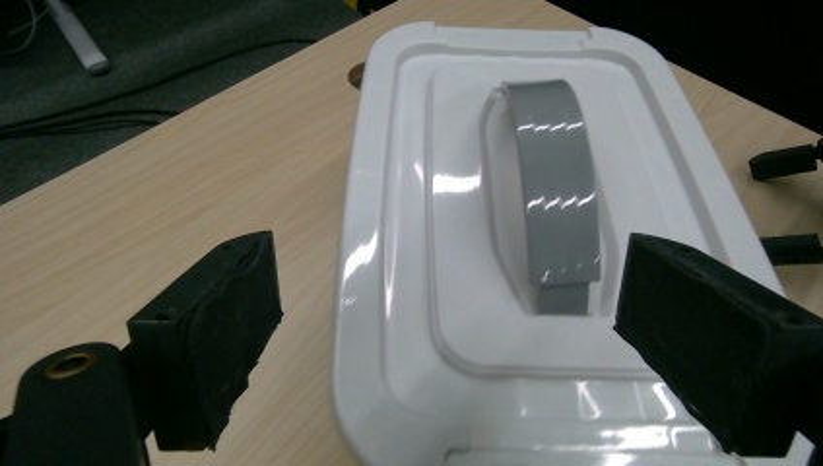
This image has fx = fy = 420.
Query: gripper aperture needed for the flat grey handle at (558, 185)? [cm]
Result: I'd estimate 3cm.
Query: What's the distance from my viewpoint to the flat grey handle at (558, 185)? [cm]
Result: Looks like 16cm.
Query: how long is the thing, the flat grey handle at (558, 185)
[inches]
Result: I make the flat grey handle at (558, 185) about 4in.
